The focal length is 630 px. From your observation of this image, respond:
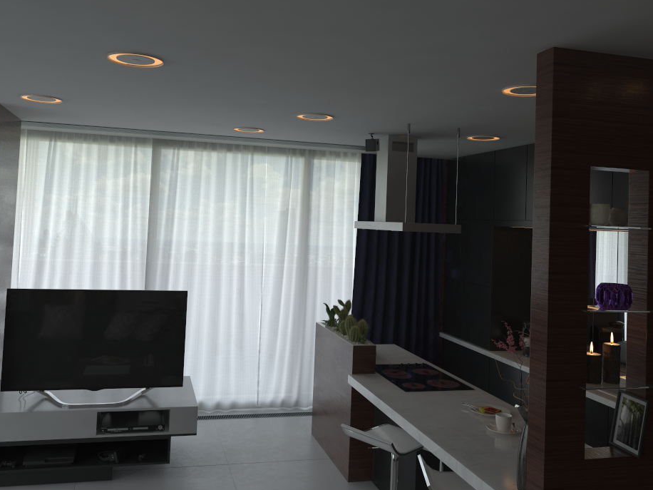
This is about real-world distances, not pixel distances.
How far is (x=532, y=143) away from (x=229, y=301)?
10.2ft

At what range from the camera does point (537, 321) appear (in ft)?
8.17

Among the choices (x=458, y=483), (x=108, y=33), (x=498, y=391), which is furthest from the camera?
(x=498, y=391)

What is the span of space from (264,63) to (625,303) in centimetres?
181

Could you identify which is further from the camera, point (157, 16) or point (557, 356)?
point (557, 356)

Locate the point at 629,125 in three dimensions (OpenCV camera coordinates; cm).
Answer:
(121, -48, 250)

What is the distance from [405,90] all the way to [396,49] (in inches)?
31.3

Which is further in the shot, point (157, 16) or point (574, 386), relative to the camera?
point (574, 386)

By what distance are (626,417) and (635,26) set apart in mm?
1534

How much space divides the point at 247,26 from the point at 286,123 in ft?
7.46

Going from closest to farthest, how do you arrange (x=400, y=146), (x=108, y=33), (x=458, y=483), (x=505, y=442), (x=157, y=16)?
1. (x=157, y=16)
2. (x=108, y=33)
3. (x=458, y=483)
4. (x=505, y=442)
5. (x=400, y=146)

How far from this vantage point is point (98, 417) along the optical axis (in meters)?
4.58

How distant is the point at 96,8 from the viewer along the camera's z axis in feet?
6.97

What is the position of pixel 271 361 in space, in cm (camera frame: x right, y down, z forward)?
(-54, 112, 622)

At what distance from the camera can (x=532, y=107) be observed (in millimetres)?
3615

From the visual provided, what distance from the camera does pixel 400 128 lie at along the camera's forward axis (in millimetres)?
4612

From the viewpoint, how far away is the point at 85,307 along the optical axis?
14.7 ft

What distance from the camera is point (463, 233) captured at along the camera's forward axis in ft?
20.4

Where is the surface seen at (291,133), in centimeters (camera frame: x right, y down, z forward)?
(-28, -91, 510)

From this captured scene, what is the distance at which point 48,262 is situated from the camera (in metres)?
5.70

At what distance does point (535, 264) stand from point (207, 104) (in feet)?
7.59

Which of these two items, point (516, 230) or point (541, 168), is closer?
point (541, 168)

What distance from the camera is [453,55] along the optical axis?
257cm
